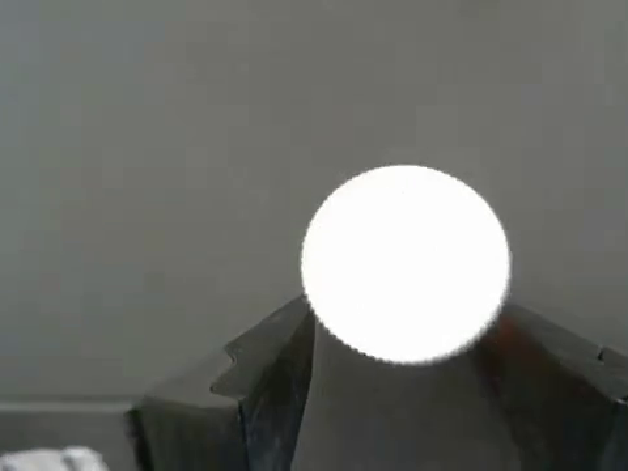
* **distance from fingertips to the cap near (407, 262):** 0.038 metres
